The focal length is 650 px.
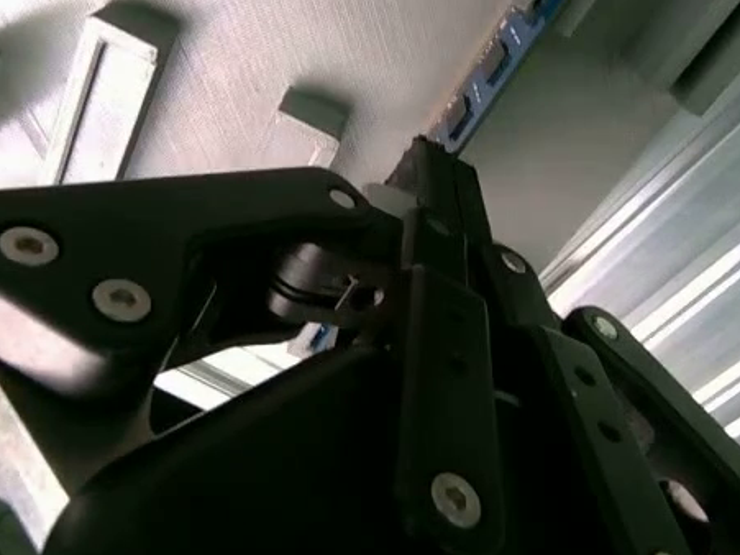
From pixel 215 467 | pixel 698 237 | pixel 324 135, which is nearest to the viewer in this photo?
pixel 215 467

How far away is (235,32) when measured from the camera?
0.155 metres

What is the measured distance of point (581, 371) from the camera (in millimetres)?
98

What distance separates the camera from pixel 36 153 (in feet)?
0.587

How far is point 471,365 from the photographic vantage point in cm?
8.8

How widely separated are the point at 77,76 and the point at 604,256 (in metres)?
0.153

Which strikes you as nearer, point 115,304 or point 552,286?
point 115,304

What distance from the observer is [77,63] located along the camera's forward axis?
0.151m

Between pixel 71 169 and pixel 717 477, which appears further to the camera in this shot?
pixel 71 169

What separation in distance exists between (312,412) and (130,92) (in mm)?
112

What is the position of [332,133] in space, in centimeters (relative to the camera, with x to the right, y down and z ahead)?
(-0.9, -3.5, 15.8)

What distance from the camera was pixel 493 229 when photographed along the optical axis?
18.7cm

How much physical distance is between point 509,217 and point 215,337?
105 mm

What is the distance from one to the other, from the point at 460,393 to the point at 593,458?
0.018m

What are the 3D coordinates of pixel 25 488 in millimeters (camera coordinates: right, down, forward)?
(-37, 22, 71)

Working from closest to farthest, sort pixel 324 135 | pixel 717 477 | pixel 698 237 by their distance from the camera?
pixel 717 477, pixel 324 135, pixel 698 237

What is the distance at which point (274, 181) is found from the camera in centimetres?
10.9

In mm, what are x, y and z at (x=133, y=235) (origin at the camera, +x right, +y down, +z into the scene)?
(-31, -6, 85)

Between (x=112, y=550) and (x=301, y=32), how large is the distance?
0.420 ft

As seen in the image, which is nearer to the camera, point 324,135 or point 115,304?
point 115,304

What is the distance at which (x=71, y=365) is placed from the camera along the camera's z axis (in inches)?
2.81

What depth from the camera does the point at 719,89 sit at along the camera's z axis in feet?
0.444

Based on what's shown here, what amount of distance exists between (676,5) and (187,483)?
146 mm
